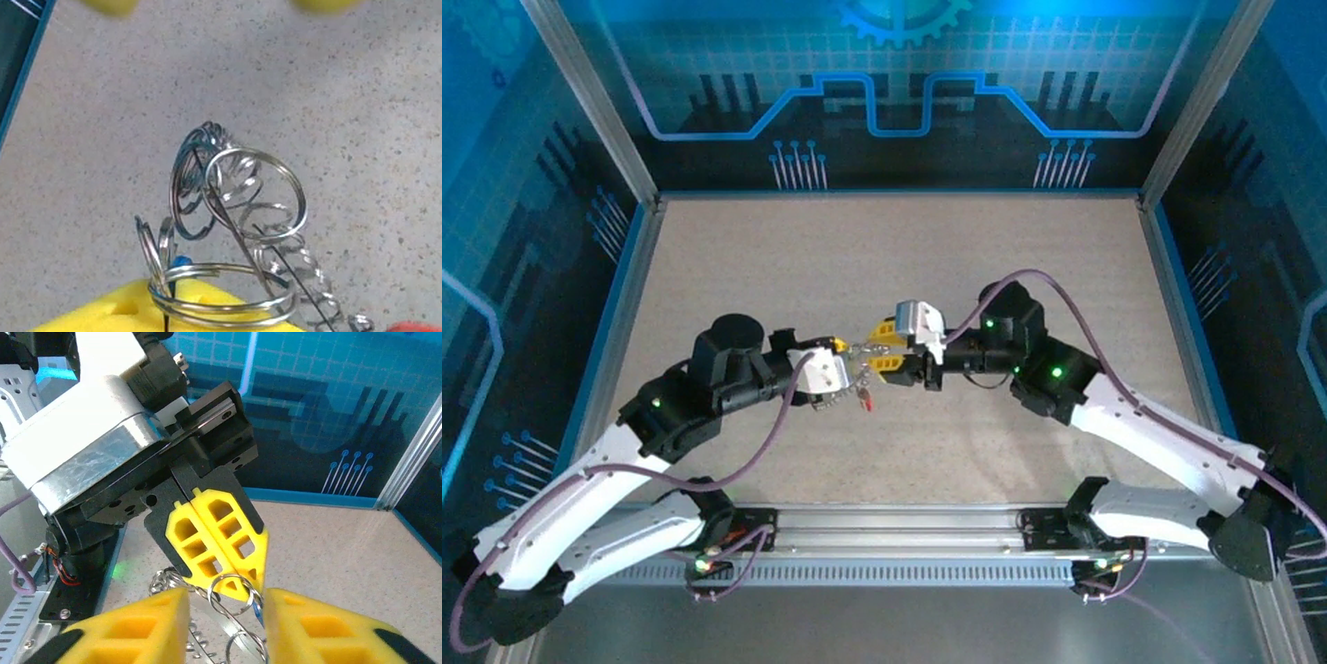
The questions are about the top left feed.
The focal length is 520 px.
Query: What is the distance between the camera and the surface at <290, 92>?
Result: Around 44.5cm
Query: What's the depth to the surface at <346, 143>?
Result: Around 40.2cm
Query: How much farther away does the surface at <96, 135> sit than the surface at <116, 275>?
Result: Around 9.1cm
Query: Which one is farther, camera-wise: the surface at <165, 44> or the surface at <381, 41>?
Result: The surface at <165, 44>
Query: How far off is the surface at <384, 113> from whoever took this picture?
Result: Around 39.4cm
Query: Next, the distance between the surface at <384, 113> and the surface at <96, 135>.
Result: Around 31.0cm
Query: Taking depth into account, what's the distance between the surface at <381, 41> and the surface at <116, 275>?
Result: Around 30.4cm
